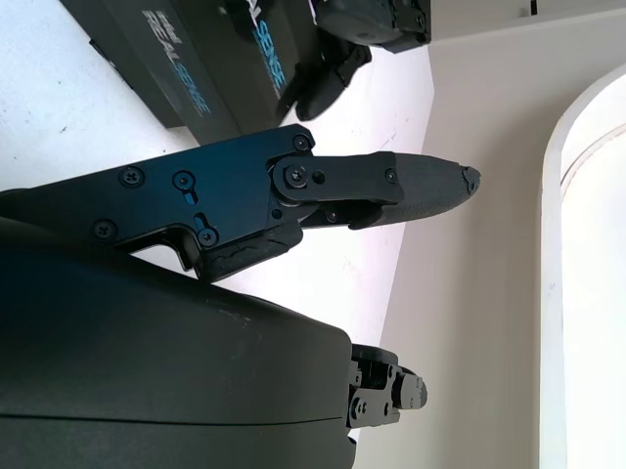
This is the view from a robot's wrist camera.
If I'm looking through this camera, how far away is pixel (16, 158) in mm? Answer in JSON.
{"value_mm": 170}
In terms of depth, which comes first from the camera: pixel (493, 342) or pixel (81, 104)? Answer in JSON.
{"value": "pixel (81, 104)"}
Is pixel (491, 150) set back farther from the camera than pixel (166, 112)? Answer in JSON.
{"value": true}
